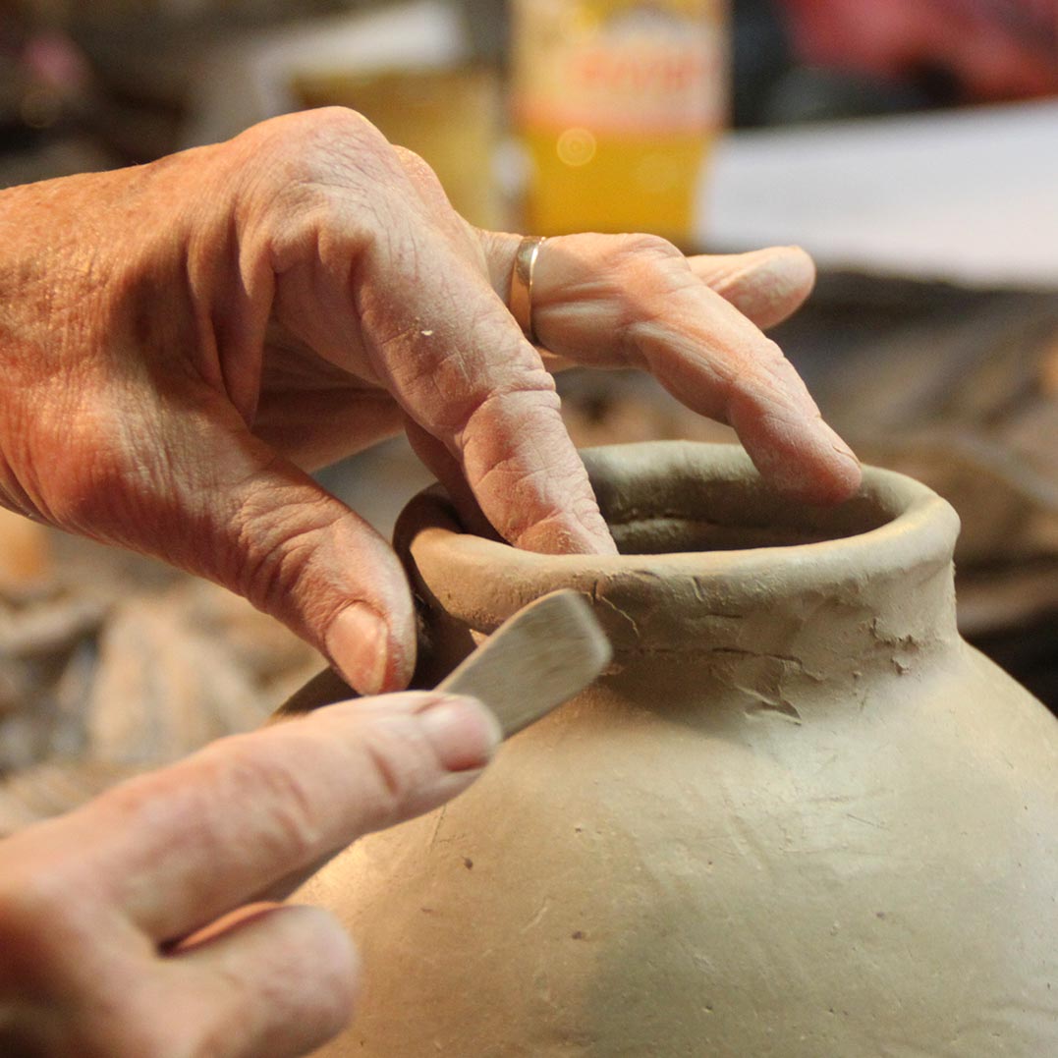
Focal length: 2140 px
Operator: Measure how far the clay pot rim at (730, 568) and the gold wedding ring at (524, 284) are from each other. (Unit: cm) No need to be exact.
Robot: approximately 11cm
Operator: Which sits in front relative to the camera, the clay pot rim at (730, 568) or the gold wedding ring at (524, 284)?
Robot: the clay pot rim
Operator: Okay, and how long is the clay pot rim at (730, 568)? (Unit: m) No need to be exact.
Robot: approximately 0.10m
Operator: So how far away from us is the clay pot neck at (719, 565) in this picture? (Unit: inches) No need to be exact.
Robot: approximately 14in
